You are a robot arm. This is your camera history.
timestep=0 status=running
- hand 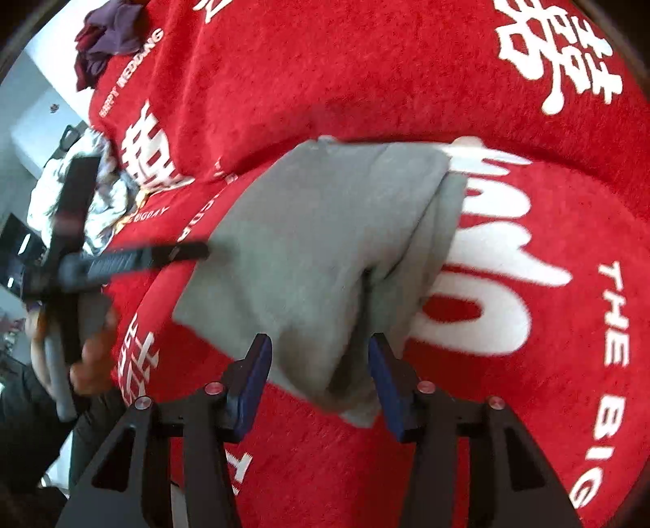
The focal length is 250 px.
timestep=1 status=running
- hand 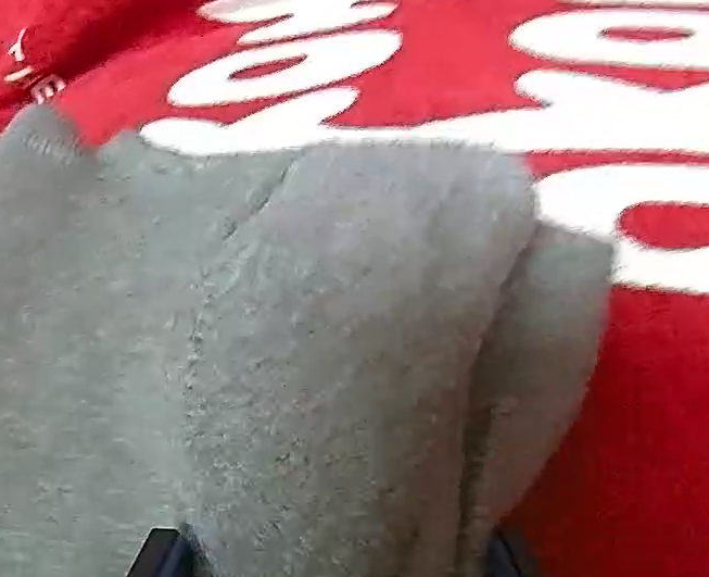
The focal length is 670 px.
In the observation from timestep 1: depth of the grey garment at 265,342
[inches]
5.0 inches

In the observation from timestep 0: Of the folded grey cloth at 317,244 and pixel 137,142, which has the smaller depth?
The folded grey cloth at 317,244

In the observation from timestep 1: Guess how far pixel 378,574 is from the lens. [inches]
4.0 inches

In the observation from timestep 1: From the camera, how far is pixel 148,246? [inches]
7.8 inches

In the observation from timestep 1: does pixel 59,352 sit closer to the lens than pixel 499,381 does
No

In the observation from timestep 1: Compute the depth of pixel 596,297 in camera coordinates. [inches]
6.5 inches

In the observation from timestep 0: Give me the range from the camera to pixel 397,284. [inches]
6.4 inches

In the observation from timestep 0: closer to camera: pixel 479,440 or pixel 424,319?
Pixel 479,440

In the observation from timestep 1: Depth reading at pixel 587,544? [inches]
5.5 inches

